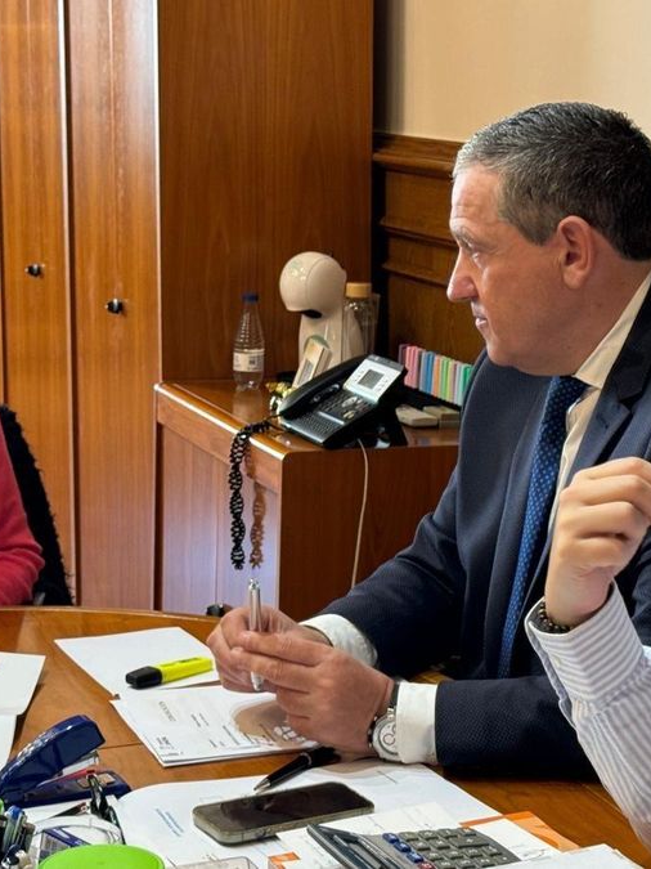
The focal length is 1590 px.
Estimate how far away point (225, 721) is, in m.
1.684
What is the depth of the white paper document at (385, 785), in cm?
148.9
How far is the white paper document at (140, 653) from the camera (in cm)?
192.0
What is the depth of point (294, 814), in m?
1.446
